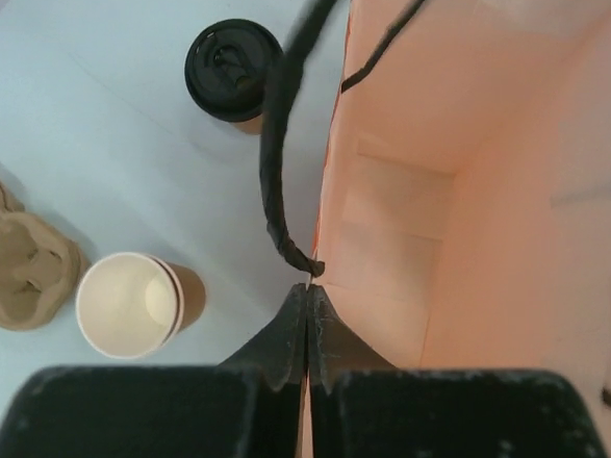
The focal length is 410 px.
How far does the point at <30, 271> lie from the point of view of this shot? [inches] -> 17.0 inches
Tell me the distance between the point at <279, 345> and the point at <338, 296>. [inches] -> 11.7 inches
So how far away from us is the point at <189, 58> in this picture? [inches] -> 13.5 inches
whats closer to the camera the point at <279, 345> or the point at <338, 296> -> The point at <279, 345>
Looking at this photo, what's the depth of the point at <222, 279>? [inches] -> 16.7 inches
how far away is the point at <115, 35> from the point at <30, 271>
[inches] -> 11.1 inches
